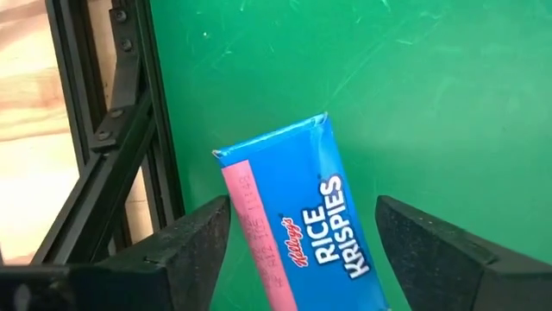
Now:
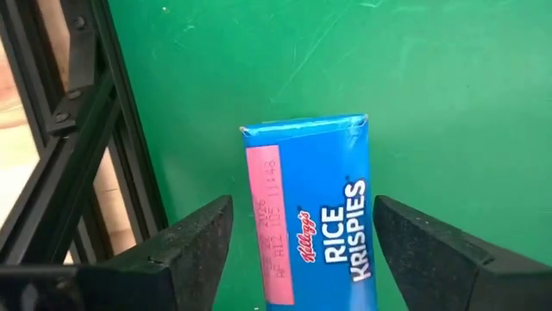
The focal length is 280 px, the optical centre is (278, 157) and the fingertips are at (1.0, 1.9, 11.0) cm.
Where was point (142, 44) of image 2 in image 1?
[181, 66]
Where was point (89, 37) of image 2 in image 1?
[134, 59]
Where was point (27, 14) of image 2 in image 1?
[80, 32]
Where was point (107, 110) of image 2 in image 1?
[144, 127]
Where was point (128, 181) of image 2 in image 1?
[156, 195]
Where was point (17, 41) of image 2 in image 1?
[70, 57]
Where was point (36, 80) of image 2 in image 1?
[83, 97]
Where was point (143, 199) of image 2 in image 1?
[168, 212]
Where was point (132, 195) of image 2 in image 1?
[158, 208]
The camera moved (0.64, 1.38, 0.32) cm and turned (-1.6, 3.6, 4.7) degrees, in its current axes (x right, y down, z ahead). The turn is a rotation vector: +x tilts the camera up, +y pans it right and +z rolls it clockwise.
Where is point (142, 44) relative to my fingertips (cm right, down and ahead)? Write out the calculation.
Match in image 1: (181, 66)
Lens distortion: small
With the camera's turn undone = (181, 66) rotated by (1.6, -3.6, -4.7) degrees = (152, 64)
Shift in y = 64 - 44 = 20 px
Pixels from centre = 64 - 157 = -93 px
Depth = (focal length * move down - pixels from centre * move ahead) / shift = (280 * 1.38 - (-93) * 0.32) / 20 = (386.4 - (-29.76)) / 20 = 416.16 / 20 = 20.8 cm
Right of the camera = (x - centre x) * depth / focal length = (142 - 278) * 20.8 / 280 = -10.1 cm
Down from the camera = (y - centre y) * depth / focal length = (44 - 157) * 20.8 / 280 = -8.4 cm
From the fingertips = (right, down, depth) - fingertips = (-10.1, -8.4, 20.8) - (1.0, 1.9, 11.0) = (-11.1, -10.3, 9.8) cm
Would closing now pinch that exact spot? no
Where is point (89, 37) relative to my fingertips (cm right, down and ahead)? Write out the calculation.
Match in image 1: (134, 59)
Lens distortion: small
With the camera's turn undone = (134, 59) rotated by (1.6, -3.6, -4.7) degrees = (101, 60)
Shift in y = 60 - 37 = 23 px
Pixels from centre = 60 - 157 = -97 px
Depth = (focal length * move down - pixels from centre * move ahead) / shift = (280 * 1.38 - (-97) * 0.32) / 23 = (386.4 - (-31.04)) / 23 = 417.44 / 23 = 18.1 cm
Right of the camera ≈ -12.4 cm
Down from the camera ≈ -7.9 cm
From the fingertips = (right, down, depth) - fingertips = (-12.4, -7.9, 18.1) - (1.0, 1.9, 11.0) = (-13.4, -9.8, 7.1) cm
Would closing now pinch that exact spot? no
